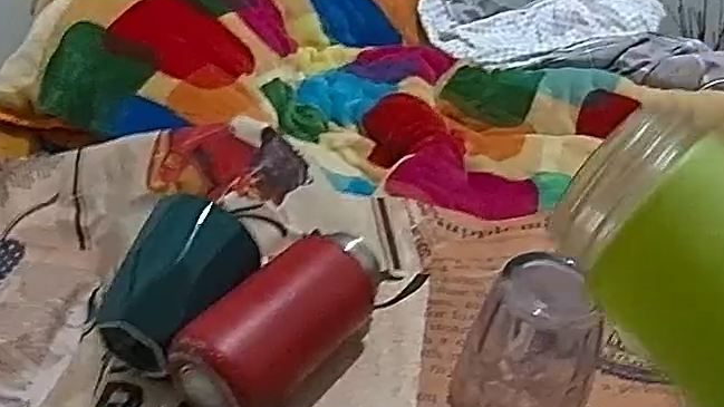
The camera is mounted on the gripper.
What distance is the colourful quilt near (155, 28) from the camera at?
75.1 centimetres
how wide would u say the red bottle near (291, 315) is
5.6 centimetres
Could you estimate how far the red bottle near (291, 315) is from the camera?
33.8 centimetres
